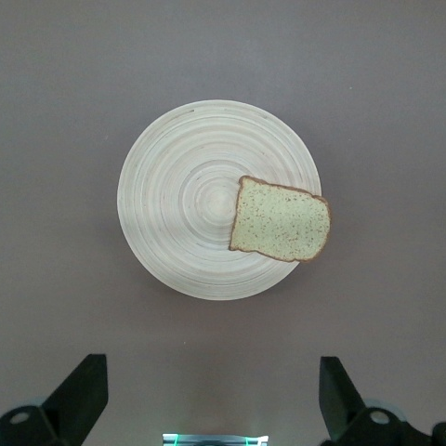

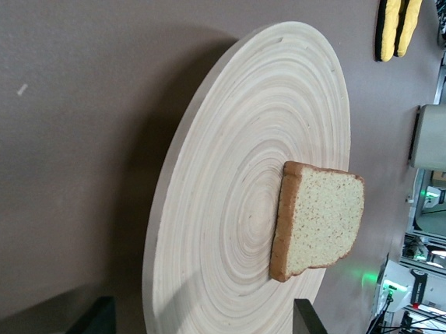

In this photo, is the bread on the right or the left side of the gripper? right
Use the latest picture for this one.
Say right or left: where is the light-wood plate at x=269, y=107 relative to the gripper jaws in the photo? right
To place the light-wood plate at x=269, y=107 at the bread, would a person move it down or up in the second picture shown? down
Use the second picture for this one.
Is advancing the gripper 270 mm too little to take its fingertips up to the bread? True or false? false
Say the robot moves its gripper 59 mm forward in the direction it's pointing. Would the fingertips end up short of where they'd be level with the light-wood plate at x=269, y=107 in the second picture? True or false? true
